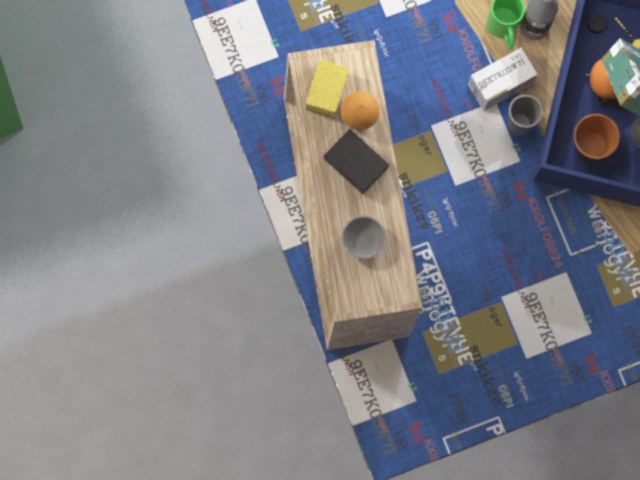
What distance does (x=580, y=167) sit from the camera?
16.514 ft

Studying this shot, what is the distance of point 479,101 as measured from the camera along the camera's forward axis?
5043 mm

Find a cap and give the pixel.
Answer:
[596,24]

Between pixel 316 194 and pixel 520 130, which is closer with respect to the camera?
pixel 316 194

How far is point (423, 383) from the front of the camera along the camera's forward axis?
16.207 ft

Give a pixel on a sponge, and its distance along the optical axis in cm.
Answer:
[326, 88], 466.8 cm

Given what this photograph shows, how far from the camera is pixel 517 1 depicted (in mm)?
5016

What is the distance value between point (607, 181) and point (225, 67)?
788 millimetres

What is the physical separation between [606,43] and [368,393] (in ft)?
2.795

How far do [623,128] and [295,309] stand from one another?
41.55 inches

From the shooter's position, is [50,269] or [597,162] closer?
[597,162]

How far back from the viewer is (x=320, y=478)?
5713 mm

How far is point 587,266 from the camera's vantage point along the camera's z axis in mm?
4998

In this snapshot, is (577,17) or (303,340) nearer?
(577,17)

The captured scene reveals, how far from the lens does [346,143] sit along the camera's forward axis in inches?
183.28

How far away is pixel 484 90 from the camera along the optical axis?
16.359ft

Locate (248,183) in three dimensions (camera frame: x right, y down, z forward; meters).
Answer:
(-0.164, -0.129, 5.841)

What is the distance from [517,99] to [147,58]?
1.224 metres

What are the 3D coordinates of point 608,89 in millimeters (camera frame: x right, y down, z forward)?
(561, -293, 4959)
